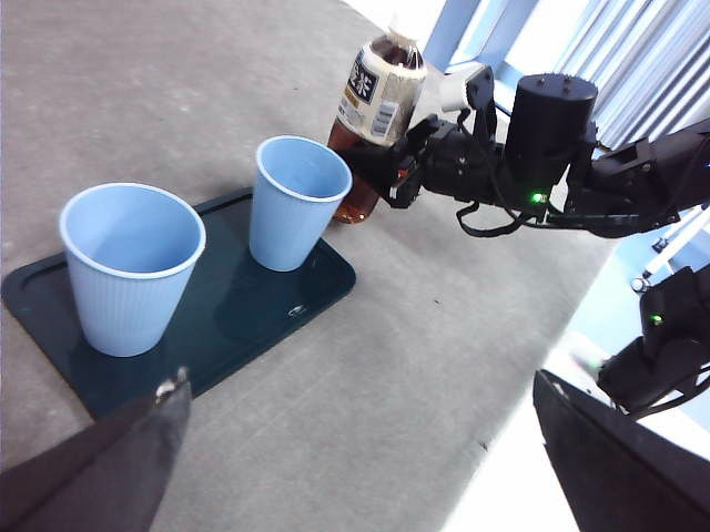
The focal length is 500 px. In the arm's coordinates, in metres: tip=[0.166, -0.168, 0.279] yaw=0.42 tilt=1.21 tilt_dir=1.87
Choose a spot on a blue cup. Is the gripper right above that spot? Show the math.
Blue cup: at (302, 183)
Going straight down, the gripper lands: below the picture
Gap right in the picture ≈ -0.006 m
Gap up in the picture ≈ 0.341 m
Picture right, in the arm's axes = (cos(yaw), sin(yaw)) = (cos(0.42), sin(0.42)) = (0.913, 0.408)
Picture up, in the arm's axes = (-sin(yaw), cos(yaw)) = (-0.408, 0.913)
Move = gap right · picture right + gap up · picture up = -0.006 · (0.913, 0.408) + 0.341 · (-0.408, 0.913) = (-0.145, 0.309) m
New position = tip + move = (0.166, -0.168) + (-0.145, 0.309) = (0.021, 0.141) m
Length of the move = √((-0.145)² + 0.309²) = 0.341 m
Lined up (within 0.02 m)? 0.341 ≥ 0.02, so no
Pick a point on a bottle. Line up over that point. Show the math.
Bottle: at (388, 72)
Going straight down, the gripper lands: below the picture
Gap right in the picture ≈ 0.039 m
Gap up in the picture ≈ 0.356 m
Picture right, in the arm's axes = (cos(yaw), sin(yaw)) = (cos(0.42), sin(0.42)) = (0.913, 0.408)
Picture up, in the arm's axes = (-sin(yaw), cos(yaw)) = (-0.408, 0.913)
Move = gap right · picture right + gap up · picture up = 0.039 · (0.913, 0.408) + 0.356 · (-0.408, 0.913) = (-0.110, 0.341) m
New position = tip + move = (0.166, -0.168) + (-0.110, 0.341) = (0.056, 0.173) m
Length of the move = √((-0.110)² + 0.341²) = 0.358 m
Lined up before the move (within 0.02 m)? 0.358 ≥ 0.02, so no
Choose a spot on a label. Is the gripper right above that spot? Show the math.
Label: at (381, 94)
Going straight down, the gripper lands: below the picture
Gap right in the picture ≈ 0.039 m
Gap up in the picture ≈ 0.356 m
Picture right, in the arm's axes = (cos(yaw), sin(yaw)) = (cos(0.42), sin(0.42)) = (0.913, 0.408)
Picture up, in the arm's axes = (-sin(yaw), cos(yaw)) = (-0.408, 0.913)
Move = gap right · picture right + gap up · picture up = 0.039 · (0.913, 0.408) + 0.356 · (-0.408, 0.913) = (-0.110, 0.341) m
New position = tip + move = (0.166, -0.168) + (-0.110, 0.341) = (0.056, 0.173) m
Length of the move = √((-0.110)² + 0.341²) = 0.358 m
Lined up (within 0.02 m)? 0.358 ≥ 0.02, so no
